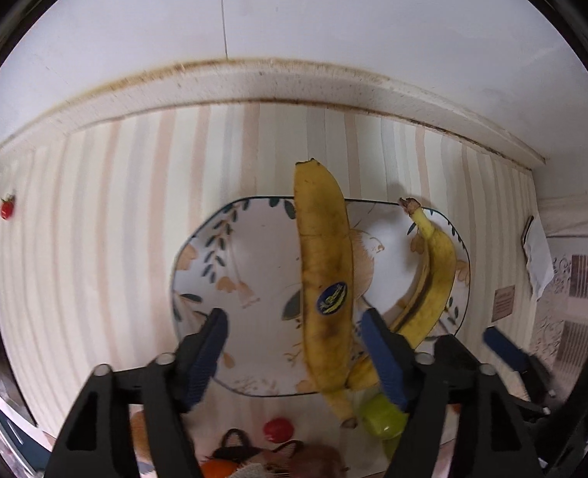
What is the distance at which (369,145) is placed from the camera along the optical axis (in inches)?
8.37

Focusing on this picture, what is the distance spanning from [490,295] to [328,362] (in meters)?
0.261

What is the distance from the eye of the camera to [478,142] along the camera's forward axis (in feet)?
0.794

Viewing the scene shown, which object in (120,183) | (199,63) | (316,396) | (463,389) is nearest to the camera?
(463,389)

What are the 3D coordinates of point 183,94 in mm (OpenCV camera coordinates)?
(-99, -132, 169)

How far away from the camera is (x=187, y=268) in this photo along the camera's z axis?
0.524 ft

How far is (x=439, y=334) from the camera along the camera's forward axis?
0.198 m

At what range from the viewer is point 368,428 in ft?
0.557

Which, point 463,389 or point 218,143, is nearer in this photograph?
point 463,389

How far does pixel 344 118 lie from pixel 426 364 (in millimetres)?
217

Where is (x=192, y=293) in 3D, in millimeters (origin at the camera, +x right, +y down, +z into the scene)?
(-77, 41, 165)

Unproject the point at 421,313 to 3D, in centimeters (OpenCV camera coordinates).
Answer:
(11.1, 6.3, 17.6)

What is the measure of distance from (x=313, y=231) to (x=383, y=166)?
122 mm

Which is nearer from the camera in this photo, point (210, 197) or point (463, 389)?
point (463, 389)

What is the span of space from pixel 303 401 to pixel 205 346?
0.562ft

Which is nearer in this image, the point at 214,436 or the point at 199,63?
the point at 199,63

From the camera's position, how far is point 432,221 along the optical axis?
192mm

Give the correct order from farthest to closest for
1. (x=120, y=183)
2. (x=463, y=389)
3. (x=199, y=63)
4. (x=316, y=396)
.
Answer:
(x=316, y=396) → (x=120, y=183) → (x=199, y=63) → (x=463, y=389)

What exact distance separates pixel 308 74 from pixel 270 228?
134mm

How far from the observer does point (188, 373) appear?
6.2cm

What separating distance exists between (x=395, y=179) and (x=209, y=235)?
18.0 cm

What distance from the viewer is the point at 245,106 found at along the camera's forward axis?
0.194 meters

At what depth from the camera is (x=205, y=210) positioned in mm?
187
